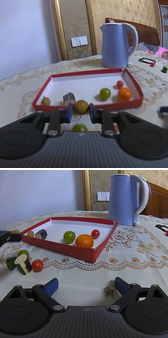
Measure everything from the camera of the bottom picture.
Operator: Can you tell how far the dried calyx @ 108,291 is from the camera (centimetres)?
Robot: 14.1 cm.
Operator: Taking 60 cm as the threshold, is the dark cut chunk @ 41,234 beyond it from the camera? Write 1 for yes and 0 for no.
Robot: 0
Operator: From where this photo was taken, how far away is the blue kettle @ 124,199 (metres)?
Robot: 0.321 m.
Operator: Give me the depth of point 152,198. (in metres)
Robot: 0.716 m.
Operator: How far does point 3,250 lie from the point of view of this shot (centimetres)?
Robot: 29.2 cm.
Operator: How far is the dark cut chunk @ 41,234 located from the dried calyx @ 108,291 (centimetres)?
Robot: 25.1 cm.
